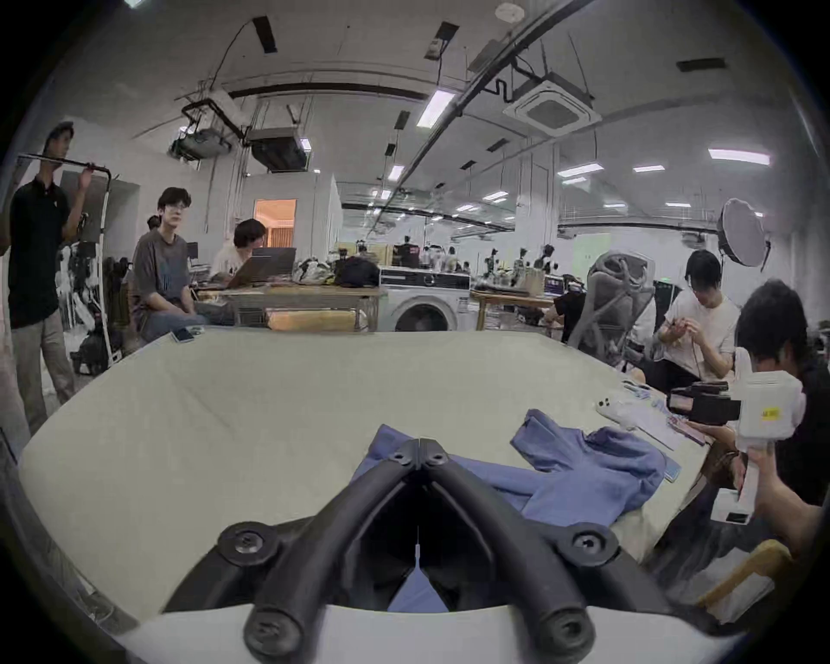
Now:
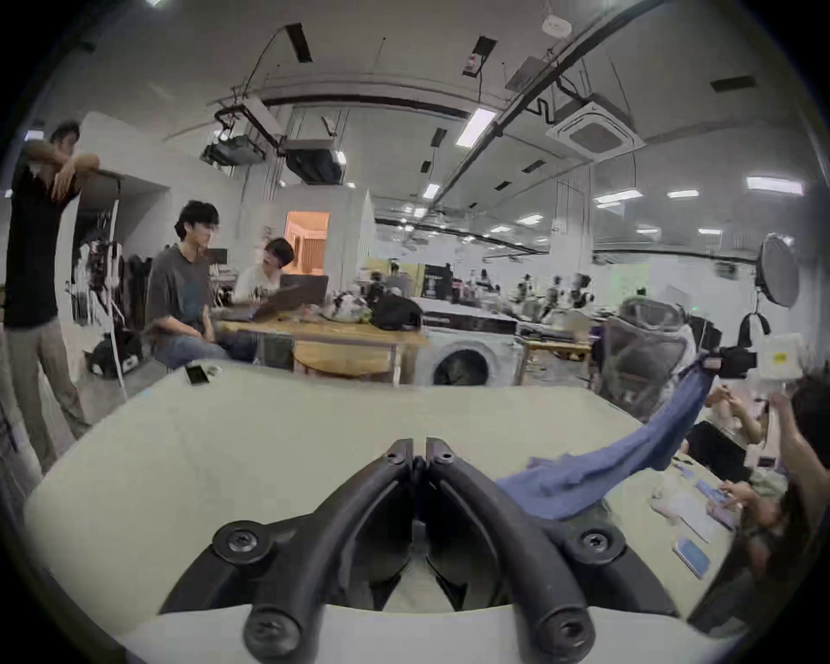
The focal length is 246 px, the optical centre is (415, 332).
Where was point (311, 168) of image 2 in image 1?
[276, 157]
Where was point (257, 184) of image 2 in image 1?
[224, 176]
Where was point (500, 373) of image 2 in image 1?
[459, 326]
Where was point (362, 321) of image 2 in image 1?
[326, 282]
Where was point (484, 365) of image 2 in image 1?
[443, 320]
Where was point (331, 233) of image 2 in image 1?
[298, 219]
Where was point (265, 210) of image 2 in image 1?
[232, 201]
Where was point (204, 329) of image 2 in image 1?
[185, 308]
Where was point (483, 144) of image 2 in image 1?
[443, 124]
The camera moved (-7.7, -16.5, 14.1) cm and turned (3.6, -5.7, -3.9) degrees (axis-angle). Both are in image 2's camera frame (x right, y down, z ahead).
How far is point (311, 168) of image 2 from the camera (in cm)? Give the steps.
In image 1: (276, 157)
Lens distortion: too large to triangulate
Estimated depth ≈ 420.4 cm
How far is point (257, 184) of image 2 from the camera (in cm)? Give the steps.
In image 1: (224, 176)
Lens distortion: too large to triangulate
Estimated depth ≈ 422.5 cm
